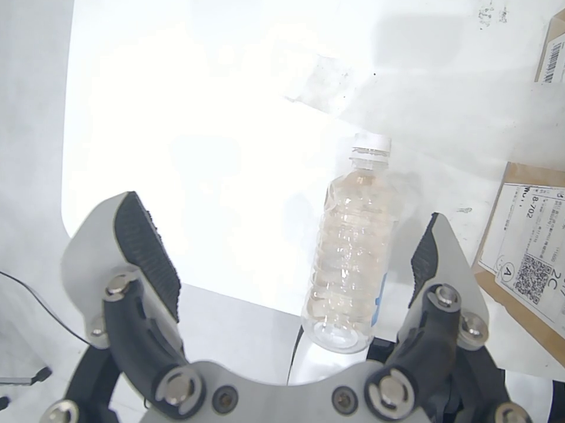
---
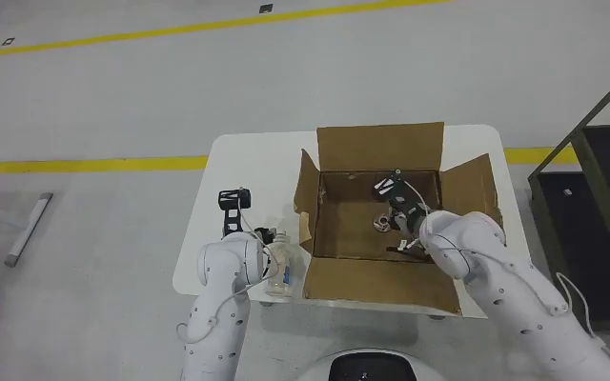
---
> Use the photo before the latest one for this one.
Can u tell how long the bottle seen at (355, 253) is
about 7.1 inches
